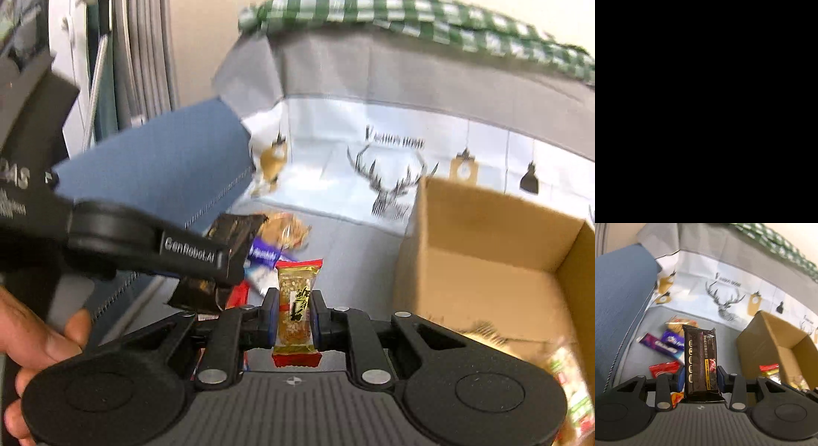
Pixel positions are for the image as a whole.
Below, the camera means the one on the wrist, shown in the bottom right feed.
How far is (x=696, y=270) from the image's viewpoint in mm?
455

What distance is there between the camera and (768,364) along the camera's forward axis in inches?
9.46

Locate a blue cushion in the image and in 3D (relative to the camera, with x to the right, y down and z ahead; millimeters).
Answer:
(606, 305), at (-149, -45, 144)

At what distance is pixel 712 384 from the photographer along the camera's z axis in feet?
0.377

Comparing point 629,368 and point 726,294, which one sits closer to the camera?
point 629,368

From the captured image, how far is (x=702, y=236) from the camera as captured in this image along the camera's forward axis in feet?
1.269

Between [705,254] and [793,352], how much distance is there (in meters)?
0.532

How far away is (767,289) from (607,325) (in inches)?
24.52

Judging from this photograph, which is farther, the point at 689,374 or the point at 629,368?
the point at 629,368

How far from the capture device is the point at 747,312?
1.823 ft

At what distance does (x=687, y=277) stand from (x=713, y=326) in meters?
0.231

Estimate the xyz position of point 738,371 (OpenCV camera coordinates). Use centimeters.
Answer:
(8.5, 9.8, 32.4)

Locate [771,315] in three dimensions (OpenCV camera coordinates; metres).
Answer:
(0.189, -0.056, 0.335)

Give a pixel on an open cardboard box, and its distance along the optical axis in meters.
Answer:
[782, 346], 0.439 meters

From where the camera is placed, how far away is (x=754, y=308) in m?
0.565

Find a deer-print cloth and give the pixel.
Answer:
(726, 300)

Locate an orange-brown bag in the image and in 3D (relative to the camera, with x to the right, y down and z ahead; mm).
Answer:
(678, 324), at (-66, -24, 292)

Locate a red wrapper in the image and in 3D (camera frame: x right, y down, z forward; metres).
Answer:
(664, 369), at (-0.086, 0.071, 0.248)

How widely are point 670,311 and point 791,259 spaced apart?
628 mm

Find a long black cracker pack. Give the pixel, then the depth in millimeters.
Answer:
(700,353), 126 millimeters

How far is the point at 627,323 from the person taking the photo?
22.8cm

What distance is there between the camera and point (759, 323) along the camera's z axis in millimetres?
307

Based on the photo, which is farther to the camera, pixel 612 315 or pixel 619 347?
pixel 619 347
